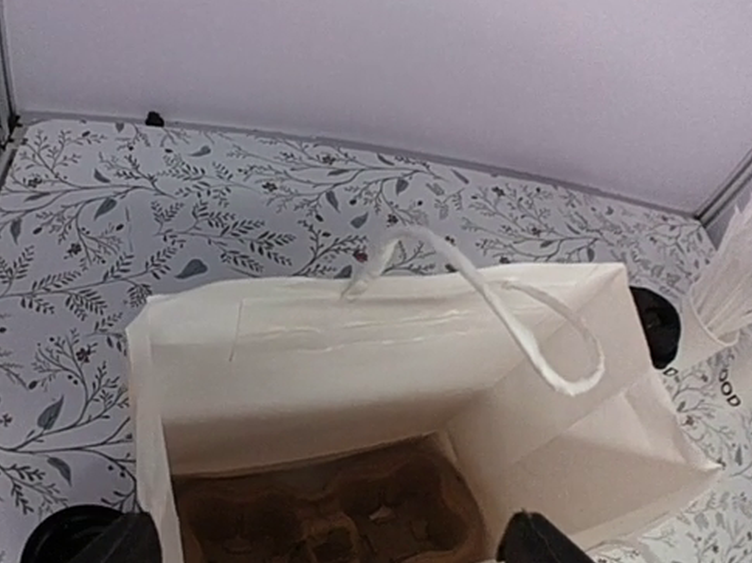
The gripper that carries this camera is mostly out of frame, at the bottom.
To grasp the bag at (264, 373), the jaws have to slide left.
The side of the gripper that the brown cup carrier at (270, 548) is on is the left.
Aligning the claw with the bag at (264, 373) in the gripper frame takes 3.0 cm to the left and 4.7 cm down.
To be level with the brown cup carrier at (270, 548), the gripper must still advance 16.2 cm.
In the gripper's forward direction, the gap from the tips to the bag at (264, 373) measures 12.3 cm.
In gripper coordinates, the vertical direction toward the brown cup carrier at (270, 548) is down.
